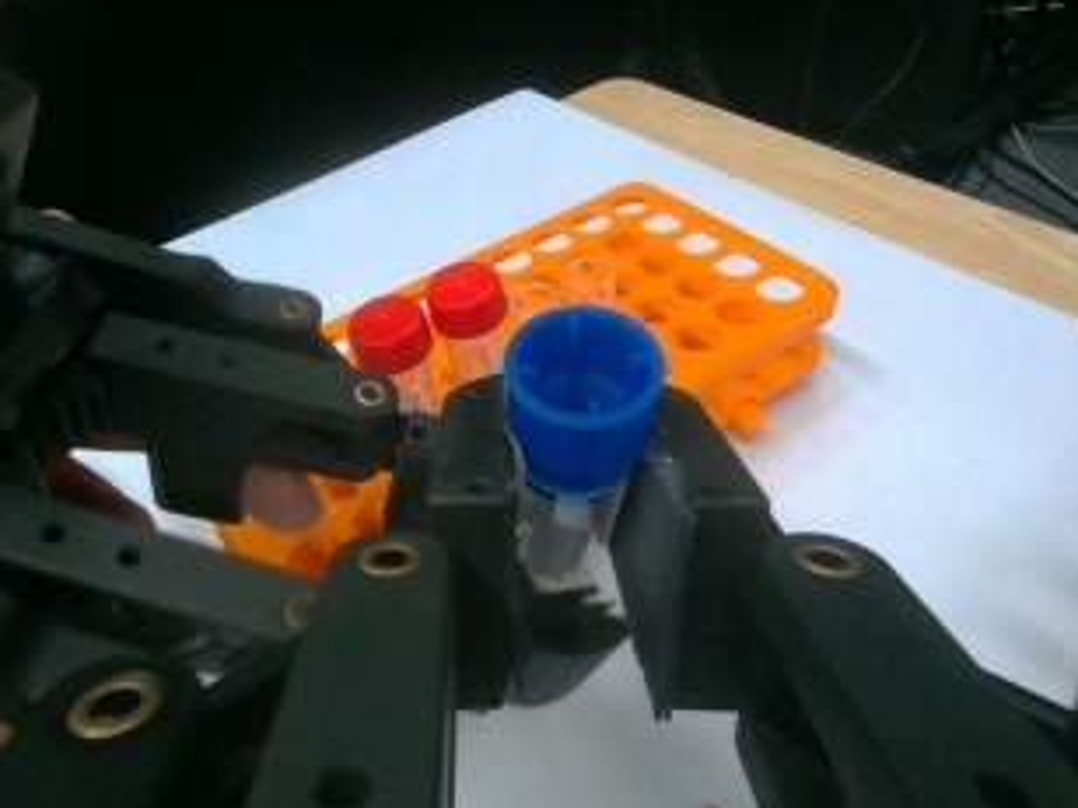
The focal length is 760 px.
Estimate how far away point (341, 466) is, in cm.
13.5
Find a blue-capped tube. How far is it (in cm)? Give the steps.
Position in the image: (586, 358)
Edge pixels: (516, 447), (642, 447)
Apparent size = 642 - 516 = 126 px
Actual size: about 1.2 cm
Distance from the camera = focal length * actual size / apparent size = 760 * 1.2 / 126 = 7.2 cm
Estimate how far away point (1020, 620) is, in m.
0.24
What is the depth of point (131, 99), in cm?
87.9
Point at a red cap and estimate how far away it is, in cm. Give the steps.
Position in the image: (467, 295)
Edge pixels: (428, 300), (502, 300)
Apparent size = 502 - 428 = 74 px
Actual size: about 1.9 cm
Distance from the camera = focal length * actual size / apparent size = 760 * 1.9 / 74 = 19.5 cm
